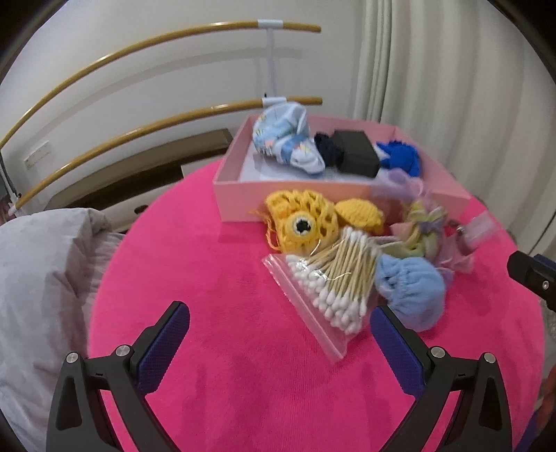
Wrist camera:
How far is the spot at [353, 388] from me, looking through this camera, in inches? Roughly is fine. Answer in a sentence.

Relative to the camera, the spot at [353, 388] sits at a depth of 5 inches.

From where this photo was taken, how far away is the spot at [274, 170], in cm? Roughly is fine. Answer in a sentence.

The spot at [274, 170] sits 30 centimeters from the camera.

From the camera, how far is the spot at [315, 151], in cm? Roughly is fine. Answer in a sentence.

In this image, the depth of the spot at [315, 151] is roughly 28 centimeters.

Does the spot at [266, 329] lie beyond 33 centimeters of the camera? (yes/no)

No

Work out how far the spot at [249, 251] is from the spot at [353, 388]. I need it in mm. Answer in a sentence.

The 3D distance between the spot at [249, 251] and the spot at [353, 388] comes to 152 millimeters.

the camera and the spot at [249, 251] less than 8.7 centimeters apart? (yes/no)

No

